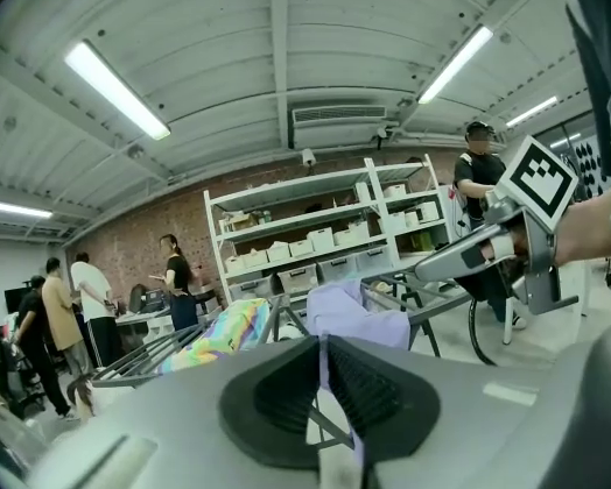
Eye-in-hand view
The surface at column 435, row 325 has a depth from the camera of 141.3 cm.
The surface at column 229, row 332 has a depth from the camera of 45.9 cm.
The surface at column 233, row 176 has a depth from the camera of 253.5 cm.
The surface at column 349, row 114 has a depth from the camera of 193.5 cm.
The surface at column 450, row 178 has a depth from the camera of 274.8 cm.
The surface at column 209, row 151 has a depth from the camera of 236.3 cm.
